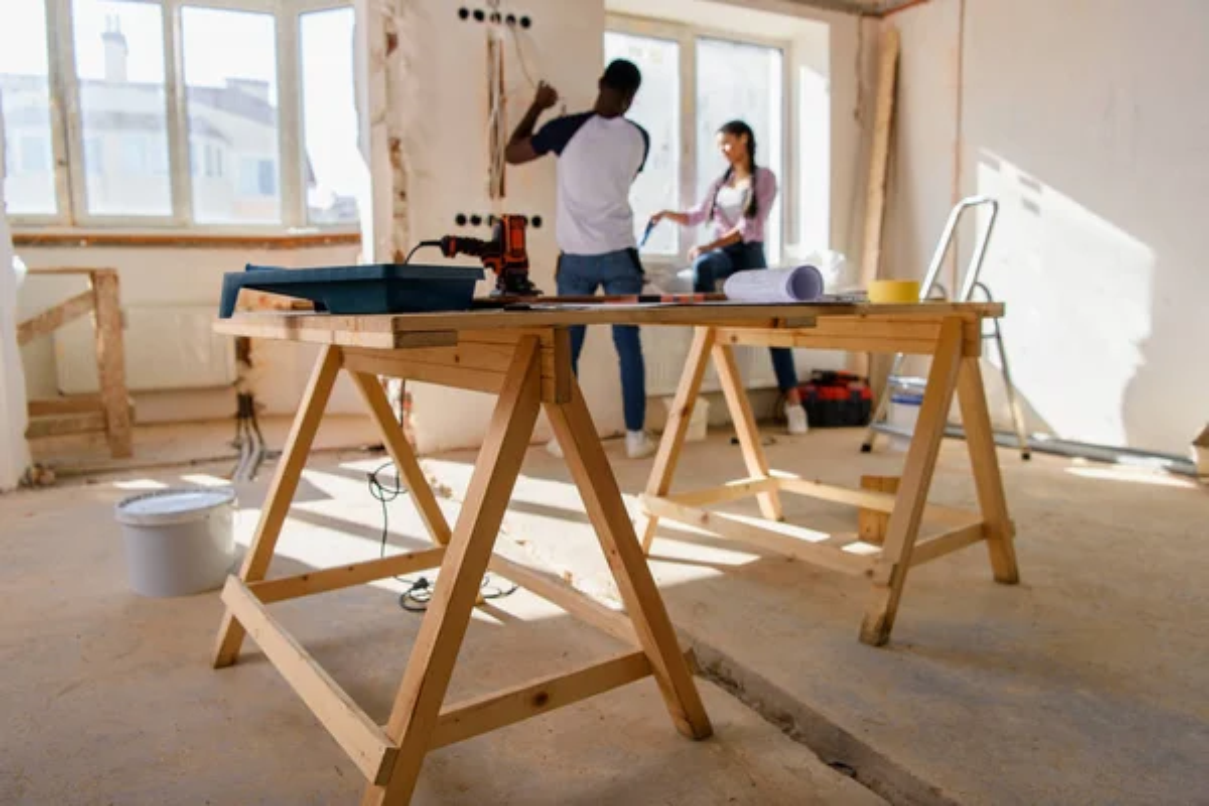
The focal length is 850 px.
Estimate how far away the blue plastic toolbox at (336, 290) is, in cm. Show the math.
Edges: (220, 292), (476, 286)
Real size ≈ 34.2 cm
Size in pixels = √((476 - 220)² + (292 - 286)²) = 256 px
Distance = focal length × real size / size in pixels = 850 × 34.2 / 256 = 113.6 cm
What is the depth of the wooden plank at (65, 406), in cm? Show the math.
Edges: (28, 408), (101, 402)
Real size ≈ 35.7 cm
Size in pixels = √((101 - 28)² + (408 - 402)²) = 73 px
Distance = focal length × real size / size in pixels = 850 × 35.7 / 73 = 415.7 cm
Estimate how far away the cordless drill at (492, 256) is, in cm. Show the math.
Edges: (436, 243), (527, 243)
Real size ≈ 17.0 cm
Size in pixels = 527 - 436 = 91 px
Distance = focal length × real size / size in pixels = 850 × 17.0 / 91 = 158.8 cm
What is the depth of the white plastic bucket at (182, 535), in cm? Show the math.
Edges: (116, 521), (234, 521)
Real size ≈ 29.7 cm
Size in pixels = 234 - 116 = 118 px
Distance = focal length × real size / size in pixels = 850 × 29.7 / 118 = 213.9 cm
